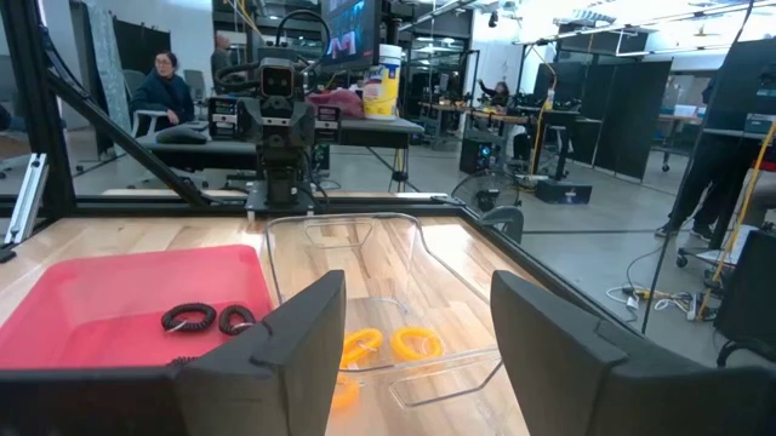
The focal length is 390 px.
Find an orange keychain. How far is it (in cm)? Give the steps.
Pixel: (429, 351)
Opposite edges: (391, 343), (440, 343)
Apparent size = 440 - 391 = 49 px
True size ≈ 5.0 cm
Distance from the camera = focal length · true size / apparent size = 390 · 5.0 / 49 = 39.8 cm
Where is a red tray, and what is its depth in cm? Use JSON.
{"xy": [85, 322], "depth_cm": 39.0}
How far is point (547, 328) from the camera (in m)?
0.08
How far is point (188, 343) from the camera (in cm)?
37.6
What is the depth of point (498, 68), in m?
5.14
